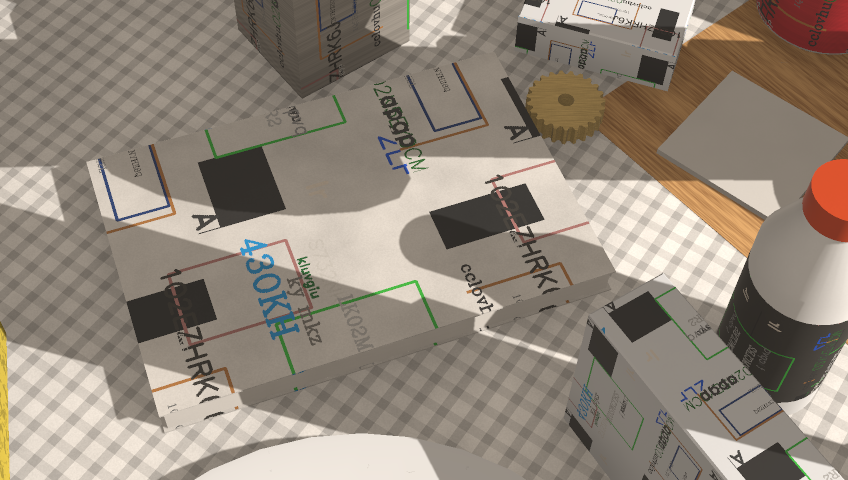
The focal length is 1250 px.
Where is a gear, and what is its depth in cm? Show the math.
Position in the image: (565, 107)
Opposite edges: (526, 102), (603, 111)
Apparent size = √((603 − 526)² + (111 − 102)²) = 78 px
Physical size ≈ 4.1 cm
Distance from the camera = focal length × physical size ÷ apparent size = 1250 × 4.1 ÷ 78 = 65.7 cm
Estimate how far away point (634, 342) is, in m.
0.485
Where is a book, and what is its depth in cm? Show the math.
Position in the image: (340, 236)
Opposite edges: (125, 297), (560, 173)
Apparent size = √((560 − 125)² + (297 − 173)²) = 452 px
Physical size ≈ 22.2 cm
Distance from the camera = focal length × physical size ÷ apparent size = 1250 × 22.2 ÷ 452 = 61.4 cm
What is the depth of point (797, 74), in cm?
69.1
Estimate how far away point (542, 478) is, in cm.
55.2
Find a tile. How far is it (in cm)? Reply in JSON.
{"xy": [752, 146], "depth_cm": 65.7}
